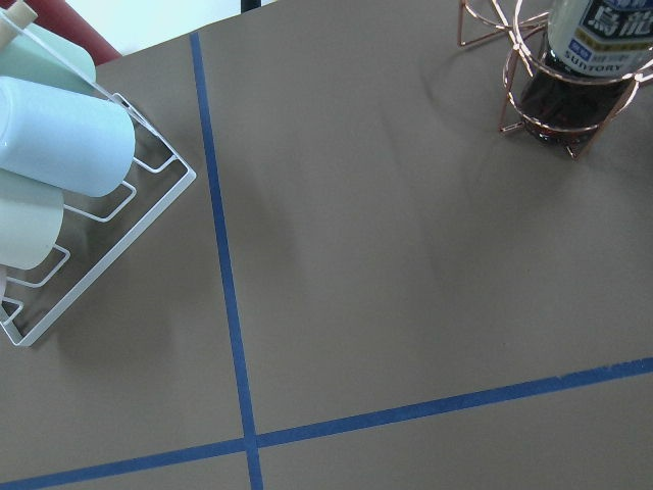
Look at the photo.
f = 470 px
which nearer the spot at pixel [170, 119] or the spot at pixel [528, 289]: the spot at pixel [528, 289]
the spot at pixel [543, 325] ↔ the spot at pixel [419, 230] distance: 11 centimeters
the spot at pixel [419, 230] depth: 37 centimeters
